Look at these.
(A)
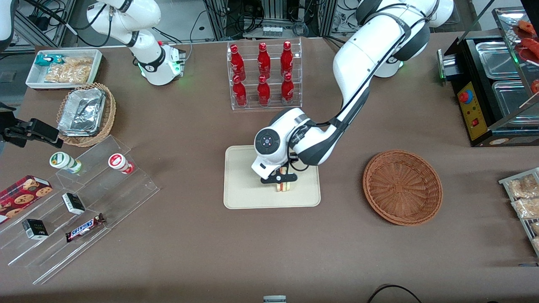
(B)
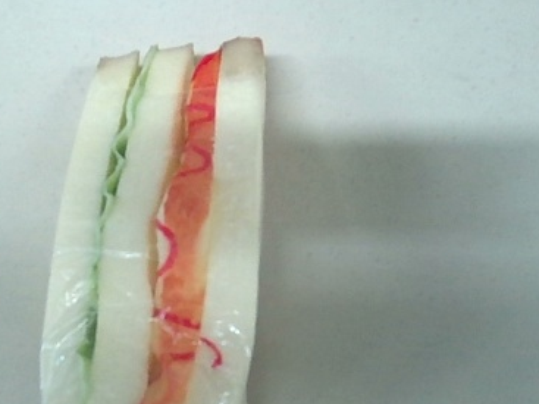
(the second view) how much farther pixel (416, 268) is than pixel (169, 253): 71 mm
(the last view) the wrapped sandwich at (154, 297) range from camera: 113 mm
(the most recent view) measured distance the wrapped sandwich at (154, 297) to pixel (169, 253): 10 mm
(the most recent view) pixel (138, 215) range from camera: 121 mm
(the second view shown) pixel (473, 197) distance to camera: 184 mm
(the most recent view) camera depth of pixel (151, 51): 148 mm
